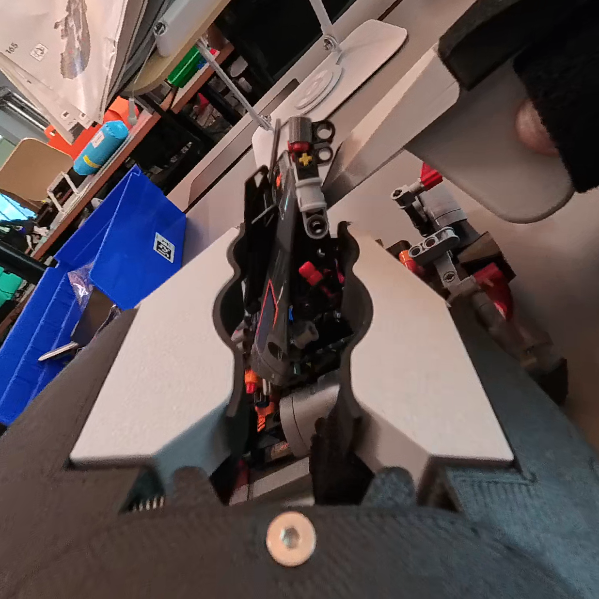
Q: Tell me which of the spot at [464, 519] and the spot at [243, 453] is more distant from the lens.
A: the spot at [243, 453]
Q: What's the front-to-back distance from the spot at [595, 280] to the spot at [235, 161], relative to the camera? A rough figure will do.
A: ~0.42 m
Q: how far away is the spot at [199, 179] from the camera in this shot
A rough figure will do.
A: ~0.67 m
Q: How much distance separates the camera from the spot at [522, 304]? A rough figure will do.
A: ~0.18 m
